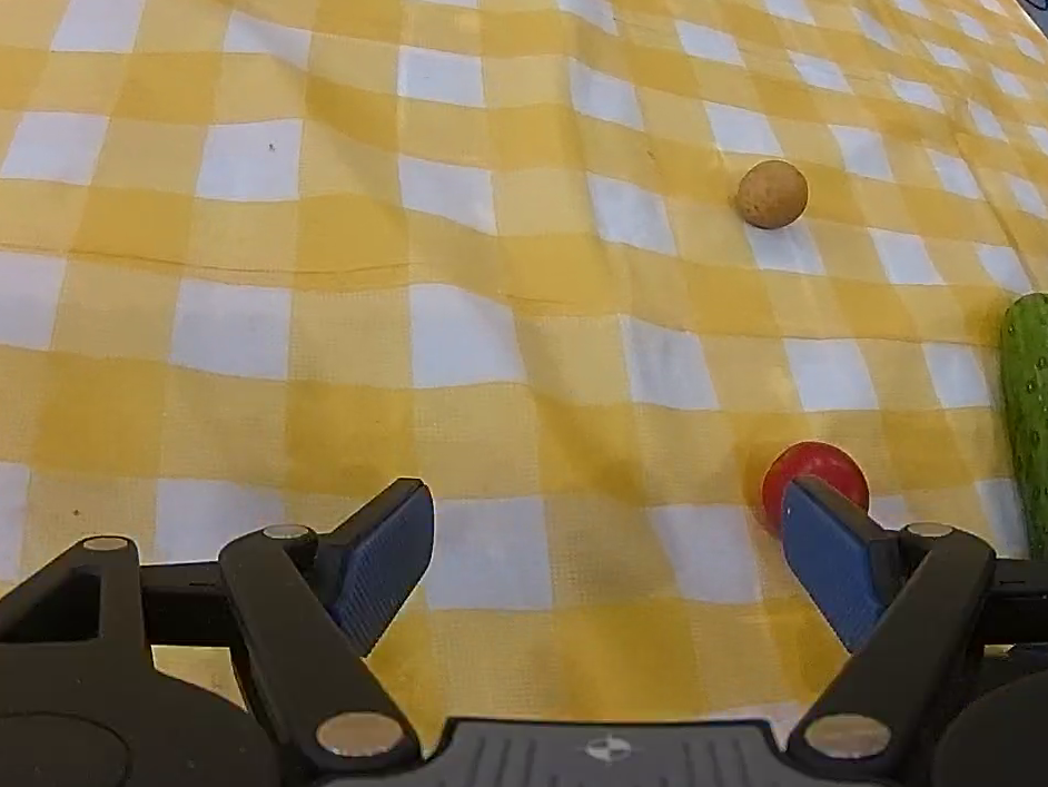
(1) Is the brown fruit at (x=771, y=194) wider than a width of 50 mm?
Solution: no
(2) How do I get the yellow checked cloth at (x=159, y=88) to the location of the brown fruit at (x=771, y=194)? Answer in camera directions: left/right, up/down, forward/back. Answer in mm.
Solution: right: 195 mm; down: 28 mm; forward: 61 mm
